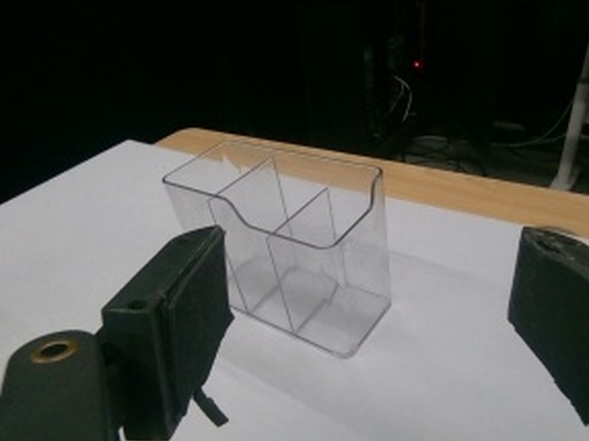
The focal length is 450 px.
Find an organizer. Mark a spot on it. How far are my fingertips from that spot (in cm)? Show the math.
Where the fingertips would meet: at (370, 273), depth ≈ 11.2 cm
Organizer: at (336, 285), depth ≈ 23.7 cm
Ahead = object depth - fingertip depth = 23.7 - 11.2 = 12.5 cm
Right of the fingertips ≈ -0.8 cm
Down from the fingertips ≈ 1.4 cm
Straight-line distance = √(ahead² + right² + down²) = √(12.5² + (-0.8)² + 1.4²) = 12.6 cm
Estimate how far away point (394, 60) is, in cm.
187.9
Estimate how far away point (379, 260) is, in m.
0.27
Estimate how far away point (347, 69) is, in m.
1.51
